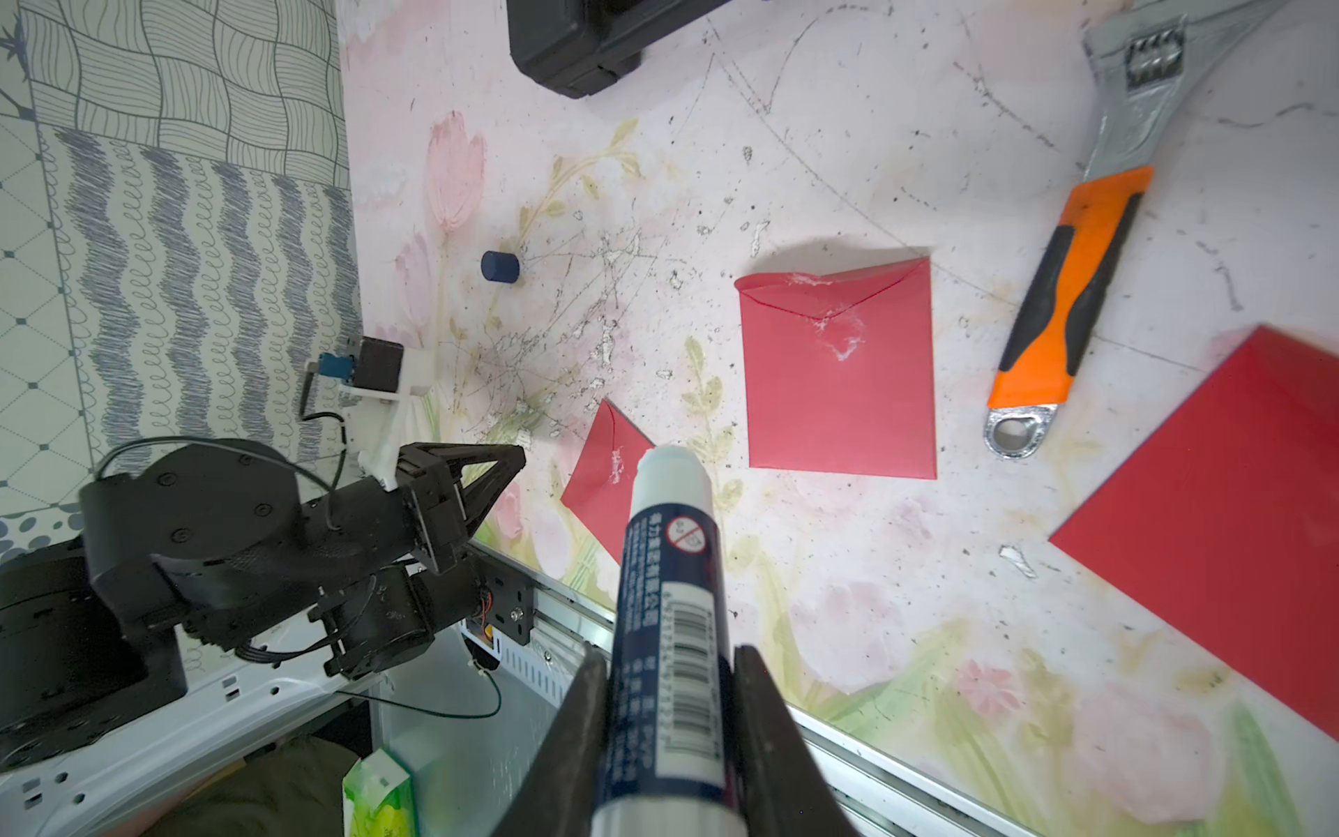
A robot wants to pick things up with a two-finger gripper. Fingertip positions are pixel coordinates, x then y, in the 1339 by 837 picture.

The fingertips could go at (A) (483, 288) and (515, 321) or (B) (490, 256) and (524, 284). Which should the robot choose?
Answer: B

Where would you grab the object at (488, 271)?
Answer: [[506, 294], [507, 241]]

